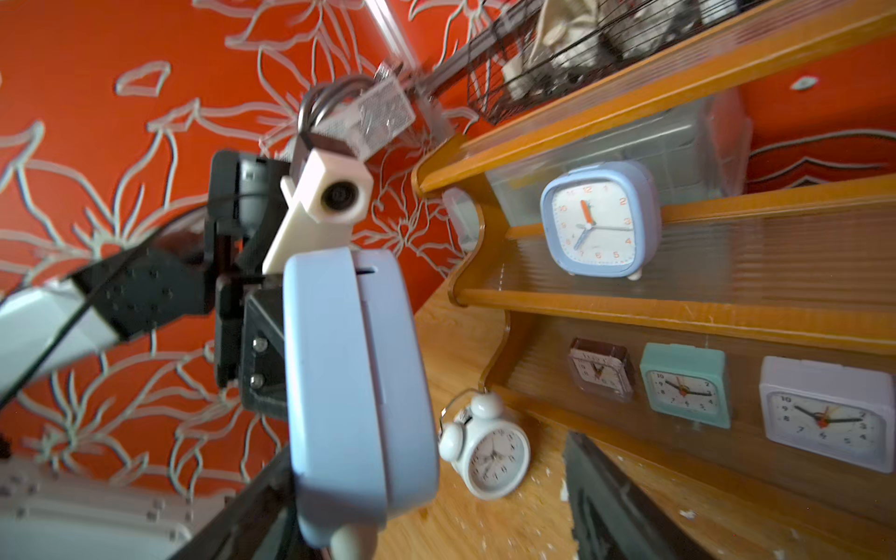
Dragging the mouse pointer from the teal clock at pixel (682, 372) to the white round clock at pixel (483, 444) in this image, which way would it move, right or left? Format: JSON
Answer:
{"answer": "left"}
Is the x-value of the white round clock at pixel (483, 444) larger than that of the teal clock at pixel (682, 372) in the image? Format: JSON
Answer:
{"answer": "no"}
